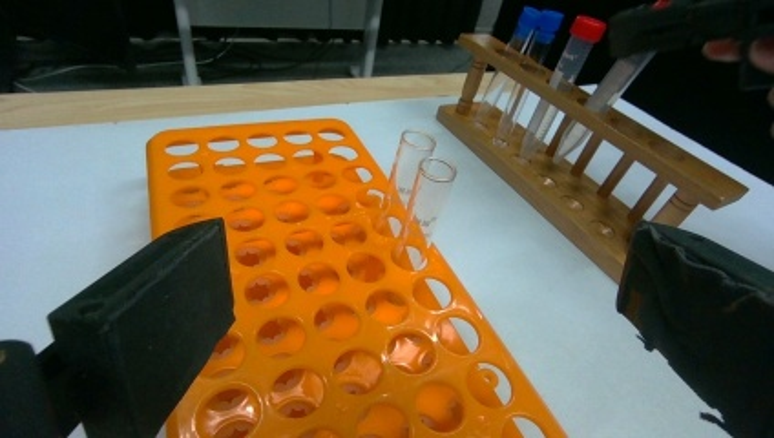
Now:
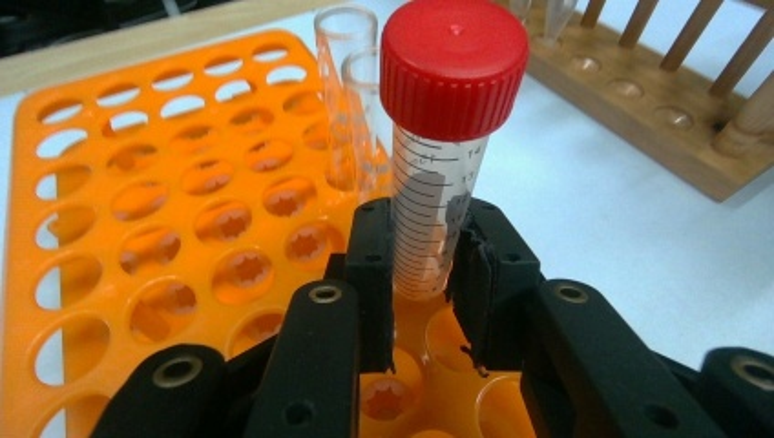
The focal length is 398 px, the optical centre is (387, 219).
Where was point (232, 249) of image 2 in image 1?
[311, 259]
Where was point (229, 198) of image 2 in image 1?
[307, 227]
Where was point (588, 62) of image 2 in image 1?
[548, 181]
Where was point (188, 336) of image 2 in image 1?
[285, 309]
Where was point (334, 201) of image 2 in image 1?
[379, 242]
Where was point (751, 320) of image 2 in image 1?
[640, 372]
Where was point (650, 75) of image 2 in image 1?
[590, 197]
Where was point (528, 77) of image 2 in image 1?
[504, 183]
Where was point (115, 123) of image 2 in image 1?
[221, 162]
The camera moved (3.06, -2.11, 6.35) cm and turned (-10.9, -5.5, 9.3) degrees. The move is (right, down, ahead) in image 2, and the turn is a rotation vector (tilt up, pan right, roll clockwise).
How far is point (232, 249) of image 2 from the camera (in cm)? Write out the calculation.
Same point in image 1: (311, 259)
Lens distortion: small
Corrected for the turn = (311, 259) rotated by (10.9, 5.5, -9.3) degrees = (351, 192)
Shift in x = 351 - 232 = 119 px
Pixels from centre = 351 - 387 = -36 px
Depth = (focal length · move right - pixels from centre · move ahead) / shift = (398 · 3.06 - (-36) · 6.35) / 119 = (1217.88 - (-228.6)) / 119 = 1446.48 / 119 = 12.2 cm
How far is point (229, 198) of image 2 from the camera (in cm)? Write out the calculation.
Same point in image 1: (307, 227)
Lens distortion: small
Corrected for the turn = (307, 227) rotated by (10.9, 5.5, -9.3) degrees = (342, 161)
Shift in x = 342 - 229 = 113 px
Pixels from centre = 342 - 387 = -45 px
Depth = (focal length · move right - pixels from centre · move ahead) / shift = (398 · 3.06 - (-45) · 6.35) / 113 = (1217.88 - (-285.75)) / 113 = 1503.63 / 113 = 13.3 cm
